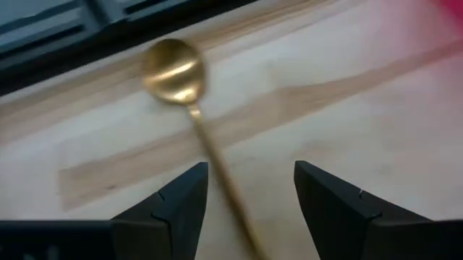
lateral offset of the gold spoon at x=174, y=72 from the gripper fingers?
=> 4.6 cm to the left
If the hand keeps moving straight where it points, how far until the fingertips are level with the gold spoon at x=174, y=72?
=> 5.1 cm
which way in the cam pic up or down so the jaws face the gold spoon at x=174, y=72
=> Up
